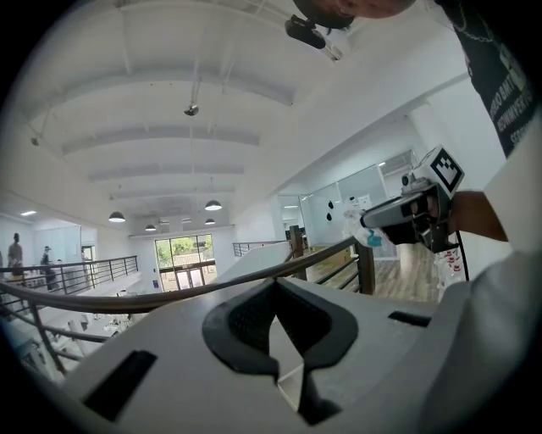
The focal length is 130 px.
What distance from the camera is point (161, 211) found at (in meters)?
5.247

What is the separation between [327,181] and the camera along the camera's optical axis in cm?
389.4

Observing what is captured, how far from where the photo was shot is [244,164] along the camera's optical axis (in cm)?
431.7

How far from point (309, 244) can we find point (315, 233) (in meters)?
0.494

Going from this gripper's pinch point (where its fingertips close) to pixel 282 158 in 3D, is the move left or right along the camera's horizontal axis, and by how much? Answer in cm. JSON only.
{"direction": "right", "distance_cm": 22.2}

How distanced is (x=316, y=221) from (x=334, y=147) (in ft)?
10.524

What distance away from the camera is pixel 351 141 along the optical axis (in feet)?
4.652

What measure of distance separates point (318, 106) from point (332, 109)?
305 mm

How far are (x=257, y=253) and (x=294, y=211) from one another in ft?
9.618

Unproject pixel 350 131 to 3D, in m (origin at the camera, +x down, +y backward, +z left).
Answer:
(-1.087, -1.329, -1.016)

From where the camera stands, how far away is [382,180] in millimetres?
2529

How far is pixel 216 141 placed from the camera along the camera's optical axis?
2991mm

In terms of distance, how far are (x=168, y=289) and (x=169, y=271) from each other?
42.22 inches

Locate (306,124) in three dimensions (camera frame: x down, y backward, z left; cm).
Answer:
(-161.0, -193.2, -60.5)

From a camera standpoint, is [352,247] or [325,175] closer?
[352,247]

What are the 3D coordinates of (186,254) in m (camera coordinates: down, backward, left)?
(2.186, -6.207, 4.733)

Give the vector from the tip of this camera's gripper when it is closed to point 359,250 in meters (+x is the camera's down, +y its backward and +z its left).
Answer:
(0.352, -1.176, -1.008)

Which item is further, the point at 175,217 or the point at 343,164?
the point at 175,217

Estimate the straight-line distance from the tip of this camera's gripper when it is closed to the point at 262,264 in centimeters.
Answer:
230.7

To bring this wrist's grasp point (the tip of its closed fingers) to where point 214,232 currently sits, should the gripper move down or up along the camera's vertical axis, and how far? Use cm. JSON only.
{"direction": "down", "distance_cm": 88.9}

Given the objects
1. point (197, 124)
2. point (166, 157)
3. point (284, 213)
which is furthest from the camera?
point (284, 213)

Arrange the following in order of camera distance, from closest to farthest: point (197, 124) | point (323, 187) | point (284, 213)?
point (197, 124), point (323, 187), point (284, 213)

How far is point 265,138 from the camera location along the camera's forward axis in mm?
3128

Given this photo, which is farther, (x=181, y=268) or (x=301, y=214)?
(x=181, y=268)

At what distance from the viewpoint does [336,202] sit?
12.268 feet

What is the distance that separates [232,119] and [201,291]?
324.8 cm

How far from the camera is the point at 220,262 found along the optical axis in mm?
6486
